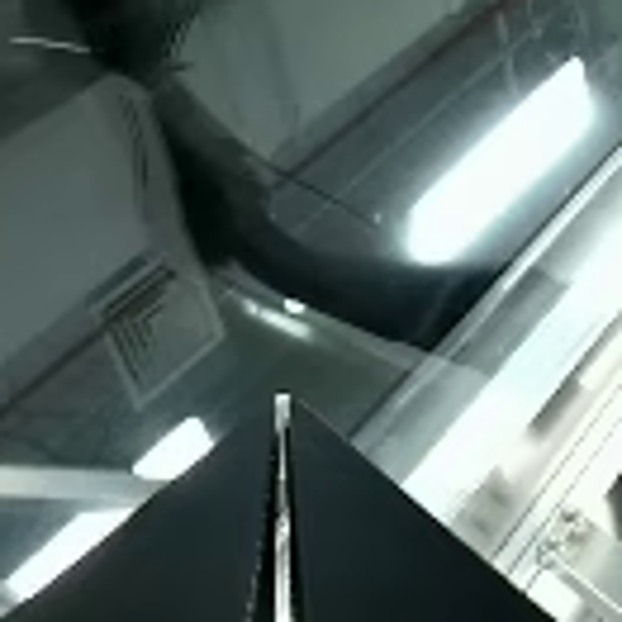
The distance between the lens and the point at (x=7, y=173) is 34 centimeters.
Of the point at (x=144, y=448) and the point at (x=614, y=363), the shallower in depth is the point at (x=144, y=448).
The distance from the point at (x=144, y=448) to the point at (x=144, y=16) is 15 centimeters.
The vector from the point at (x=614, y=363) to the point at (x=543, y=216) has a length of 11 centimeters.
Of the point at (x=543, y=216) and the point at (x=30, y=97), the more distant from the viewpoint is the point at (x=543, y=216).
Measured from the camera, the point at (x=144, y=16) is 36 centimeters away.
